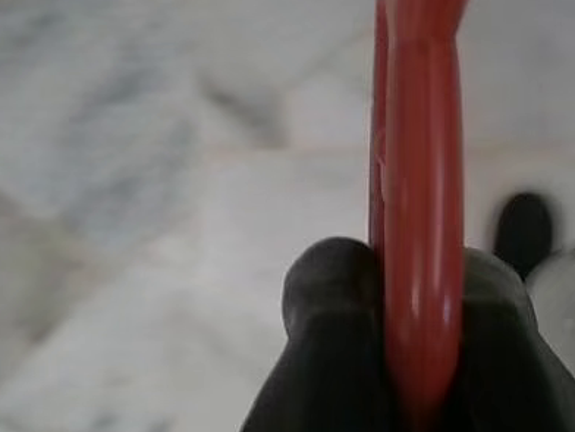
Q: Which has the larger depth value, the point at x=519, y=210 or the point at x=87, y=388?
A: For the point at x=519, y=210 versus the point at x=87, y=388, the deeper object is the point at x=87, y=388.
Q: Roughly how far is the point at x=129, y=58 from the point at x=238, y=293 in the actual scene? Round it.
A: Measured in 3D, the distance from the point at x=129, y=58 to the point at x=238, y=293 is 28 centimetres.
Q: How far is the point at x=411, y=315 to the point at x=225, y=334? Round it.
A: The point at x=225, y=334 lies at a distance from the point at x=411, y=315 of about 64 centimetres.
Q: Give me the depth of the point at x=411, y=315. Round it.
A: The depth of the point at x=411, y=315 is 6 centimetres.
Q: At what distance from the camera does the point at x=301, y=130 appear? Round it.
A: From the viewpoint of this photo, the point at x=301, y=130 is 64 centimetres away.
